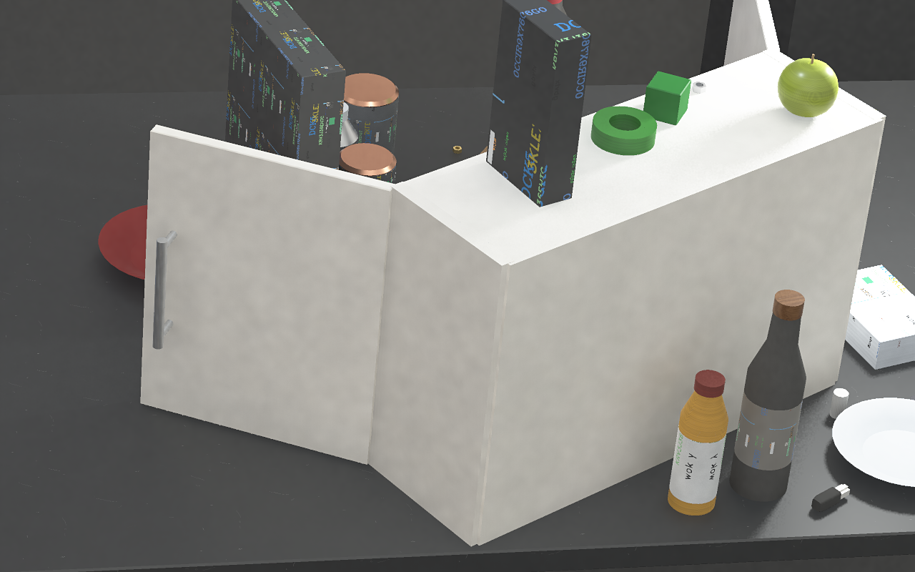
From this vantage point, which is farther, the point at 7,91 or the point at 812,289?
the point at 7,91

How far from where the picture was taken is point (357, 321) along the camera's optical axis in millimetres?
3165

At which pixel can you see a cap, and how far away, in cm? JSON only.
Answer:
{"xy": [838, 402], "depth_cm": 338.4}

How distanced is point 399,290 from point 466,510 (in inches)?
8.97

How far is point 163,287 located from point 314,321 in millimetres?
155

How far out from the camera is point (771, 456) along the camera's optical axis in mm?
3231

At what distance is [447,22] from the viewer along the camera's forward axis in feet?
17.637

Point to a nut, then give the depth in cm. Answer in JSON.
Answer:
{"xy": [699, 87], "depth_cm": 327.7}

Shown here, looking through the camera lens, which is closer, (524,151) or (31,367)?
(524,151)

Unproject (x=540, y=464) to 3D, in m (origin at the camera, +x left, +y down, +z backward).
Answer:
(-0.082, 0.177, -3.163)

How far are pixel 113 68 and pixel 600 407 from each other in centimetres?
214.3

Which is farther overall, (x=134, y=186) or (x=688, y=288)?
(x=134, y=186)

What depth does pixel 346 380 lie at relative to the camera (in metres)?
3.206

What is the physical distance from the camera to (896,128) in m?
3.927

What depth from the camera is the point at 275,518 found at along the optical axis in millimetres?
3171

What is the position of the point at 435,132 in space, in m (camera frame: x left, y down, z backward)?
(0.026, -0.184, -3.824)

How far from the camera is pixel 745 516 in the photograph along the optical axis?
323.8 centimetres

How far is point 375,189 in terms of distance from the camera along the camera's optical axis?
3077mm

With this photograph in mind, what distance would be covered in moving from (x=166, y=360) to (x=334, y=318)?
8.09 inches
